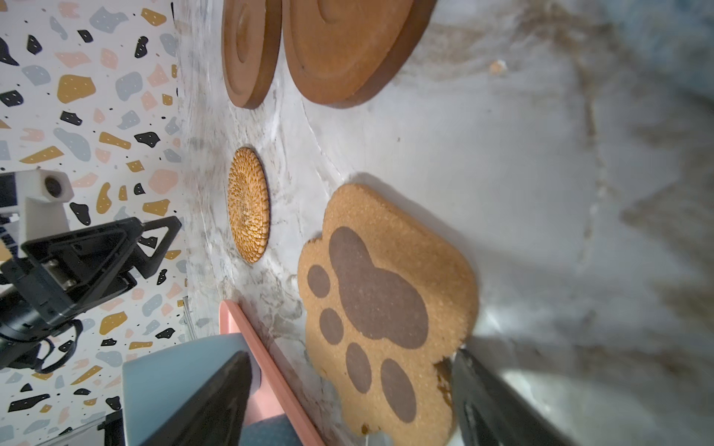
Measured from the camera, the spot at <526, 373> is 7.9 cm away.
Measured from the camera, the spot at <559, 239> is 7.1 cm away.
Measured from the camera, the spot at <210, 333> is 45.6 cm away.
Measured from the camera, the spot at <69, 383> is 60.6 cm away.
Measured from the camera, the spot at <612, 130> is 6.1 cm away.
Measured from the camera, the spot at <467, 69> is 8.6 cm away.
